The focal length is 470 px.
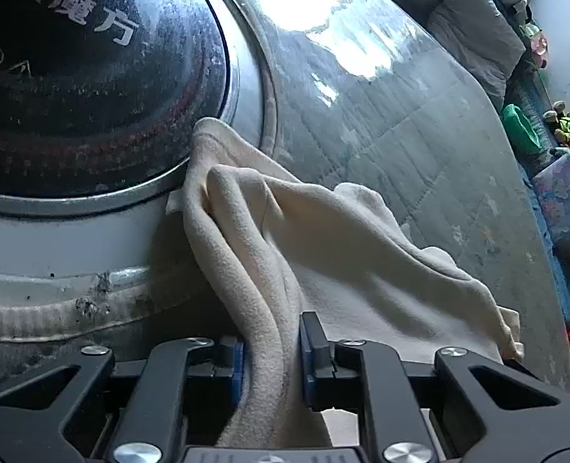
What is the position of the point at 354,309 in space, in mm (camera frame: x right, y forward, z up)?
(30, 198, -34)

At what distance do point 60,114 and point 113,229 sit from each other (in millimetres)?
51

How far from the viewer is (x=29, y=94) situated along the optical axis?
153 millimetres

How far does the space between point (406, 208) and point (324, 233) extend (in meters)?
0.135

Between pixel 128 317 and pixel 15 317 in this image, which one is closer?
pixel 15 317

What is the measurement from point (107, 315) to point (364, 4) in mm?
434

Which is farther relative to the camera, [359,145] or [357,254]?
[359,145]

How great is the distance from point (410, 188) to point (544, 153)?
203.8cm

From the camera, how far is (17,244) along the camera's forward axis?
0.131 metres

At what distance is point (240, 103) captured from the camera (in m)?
0.239

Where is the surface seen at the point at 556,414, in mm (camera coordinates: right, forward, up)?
(48, 67, -33)

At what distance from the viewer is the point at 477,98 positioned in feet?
1.997

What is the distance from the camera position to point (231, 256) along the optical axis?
15.1cm

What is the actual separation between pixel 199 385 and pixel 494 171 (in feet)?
1.667

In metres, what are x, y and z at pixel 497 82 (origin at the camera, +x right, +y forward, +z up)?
(1.044, 2.014, 0.719)

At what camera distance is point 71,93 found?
0.550 feet

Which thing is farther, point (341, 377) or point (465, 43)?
point (465, 43)

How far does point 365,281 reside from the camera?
0.670ft

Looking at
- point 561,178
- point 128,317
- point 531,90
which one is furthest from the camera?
point 531,90

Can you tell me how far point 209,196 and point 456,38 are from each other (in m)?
2.141

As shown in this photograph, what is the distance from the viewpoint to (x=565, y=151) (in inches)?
73.08

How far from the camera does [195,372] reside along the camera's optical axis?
0.319 feet

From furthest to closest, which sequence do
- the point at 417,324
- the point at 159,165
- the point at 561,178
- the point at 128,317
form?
the point at 561,178
the point at 417,324
the point at 159,165
the point at 128,317
